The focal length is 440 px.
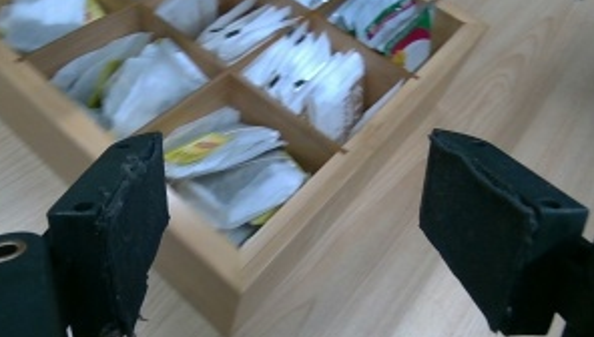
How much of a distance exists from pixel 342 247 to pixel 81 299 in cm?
19.4

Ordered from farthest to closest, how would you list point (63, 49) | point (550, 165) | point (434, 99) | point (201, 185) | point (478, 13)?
point (478, 13), point (550, 165), point (434, 99), point (63, 49), point (201, 185)

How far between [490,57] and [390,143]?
0.172 meters

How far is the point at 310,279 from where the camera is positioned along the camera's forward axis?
0.785ft

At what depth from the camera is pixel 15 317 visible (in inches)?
2.11

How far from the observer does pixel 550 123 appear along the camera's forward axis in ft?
1.145

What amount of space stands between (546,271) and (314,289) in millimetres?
175

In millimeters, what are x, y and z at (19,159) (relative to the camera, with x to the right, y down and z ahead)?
(-163, -5, 243)

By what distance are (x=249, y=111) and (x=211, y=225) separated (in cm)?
7.3

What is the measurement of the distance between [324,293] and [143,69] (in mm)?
151

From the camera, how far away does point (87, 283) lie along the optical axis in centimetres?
7.2

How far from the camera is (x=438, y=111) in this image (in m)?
0.334

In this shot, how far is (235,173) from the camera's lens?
0.193 m

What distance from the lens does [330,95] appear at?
0.749ft

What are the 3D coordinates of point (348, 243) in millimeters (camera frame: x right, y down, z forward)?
(29, 44, 256)

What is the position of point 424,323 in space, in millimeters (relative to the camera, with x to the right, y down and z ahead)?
(68, 84, 239)

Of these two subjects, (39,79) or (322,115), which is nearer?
(39,79)

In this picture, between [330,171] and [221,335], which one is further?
[221,335]

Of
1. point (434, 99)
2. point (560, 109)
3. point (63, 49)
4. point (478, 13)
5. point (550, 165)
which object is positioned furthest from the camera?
point (478, 13)

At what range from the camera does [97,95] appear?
0.696 ft

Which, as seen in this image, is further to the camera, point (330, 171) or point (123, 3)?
point (123, 3)

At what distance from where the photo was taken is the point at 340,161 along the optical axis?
195 mm

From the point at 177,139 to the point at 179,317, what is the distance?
89 mm
